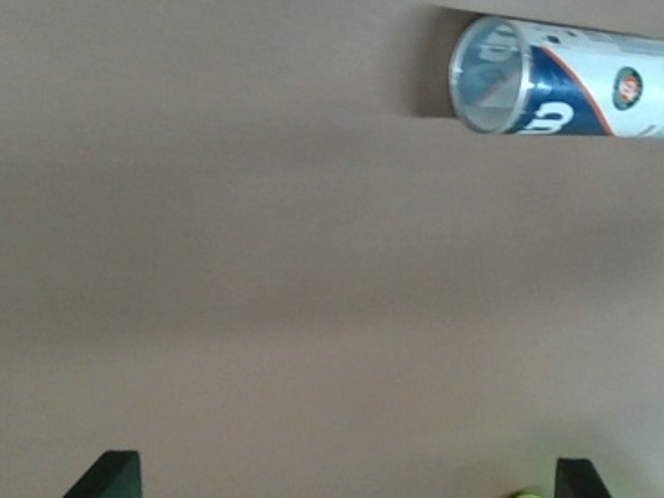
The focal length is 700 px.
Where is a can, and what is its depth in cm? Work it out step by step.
Pixel: (587, 87)
Endpoints: (583, 135), (588, 30)
Size in pixels = sqrt((588 - 583)^2 + (135 - 30)^2) = 105 px
True size ≈ 7.0 cm
Depth = focal length * true size / size in pixels = 700 * 7.0 / 105 = 46.7 cm
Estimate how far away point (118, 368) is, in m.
0.455
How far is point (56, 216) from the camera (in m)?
0.393
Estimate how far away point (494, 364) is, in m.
0.653
